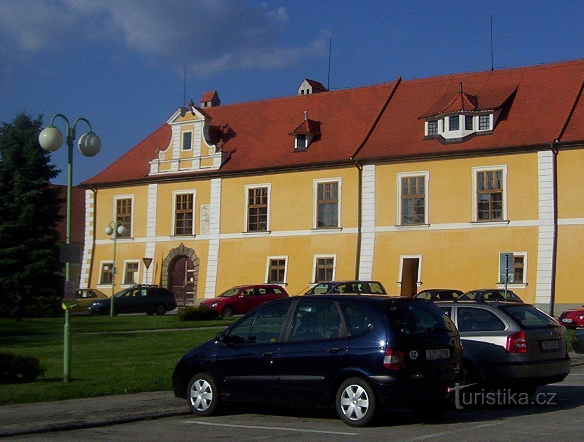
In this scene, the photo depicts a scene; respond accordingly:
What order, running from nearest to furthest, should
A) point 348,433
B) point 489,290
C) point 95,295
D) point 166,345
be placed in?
point 348,433 < point 166,345 < point 489,290 < point 95,295

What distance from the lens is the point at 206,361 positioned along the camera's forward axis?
13.3m

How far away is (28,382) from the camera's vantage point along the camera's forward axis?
53.2 ft

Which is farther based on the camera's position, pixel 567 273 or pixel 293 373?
pixel 567 273

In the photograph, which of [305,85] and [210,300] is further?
[305,85]

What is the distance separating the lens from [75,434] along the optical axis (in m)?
11.9

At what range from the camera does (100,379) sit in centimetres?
1675

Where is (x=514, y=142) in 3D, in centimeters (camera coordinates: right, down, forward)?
(993, -349, 4014)

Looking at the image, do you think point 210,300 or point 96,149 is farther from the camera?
point 210,300

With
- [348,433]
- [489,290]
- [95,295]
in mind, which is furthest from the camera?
[95,295]

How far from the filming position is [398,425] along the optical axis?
12.1 m

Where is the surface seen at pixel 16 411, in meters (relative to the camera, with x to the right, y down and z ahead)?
(-4.05, 2.79, 13.22)

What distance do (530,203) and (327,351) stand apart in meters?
29.3

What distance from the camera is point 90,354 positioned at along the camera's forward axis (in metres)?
21.8

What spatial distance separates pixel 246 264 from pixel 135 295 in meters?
6.23

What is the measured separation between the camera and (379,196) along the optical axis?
43.4m

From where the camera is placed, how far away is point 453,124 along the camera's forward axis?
42.5 m

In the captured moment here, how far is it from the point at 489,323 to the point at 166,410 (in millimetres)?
5254

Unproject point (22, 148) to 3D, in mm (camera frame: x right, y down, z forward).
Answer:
(-14427, -3858, 48055)

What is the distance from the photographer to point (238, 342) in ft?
43.0

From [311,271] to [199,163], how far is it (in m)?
9.49

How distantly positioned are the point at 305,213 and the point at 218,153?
6726mm

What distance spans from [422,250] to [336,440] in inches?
1243
